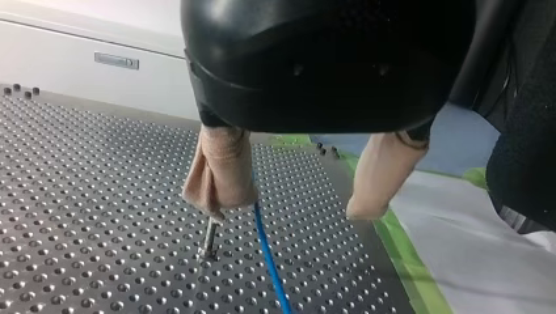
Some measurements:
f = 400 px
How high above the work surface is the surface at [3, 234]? 0.000m
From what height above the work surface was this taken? 0.224m
